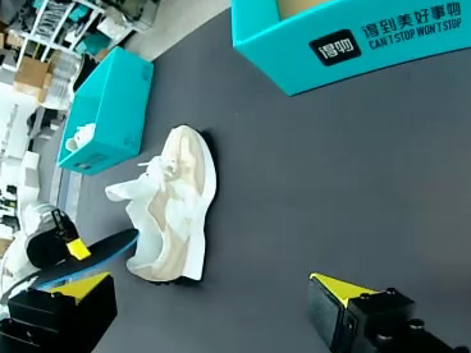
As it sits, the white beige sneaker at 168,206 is 144 millimetres tall.
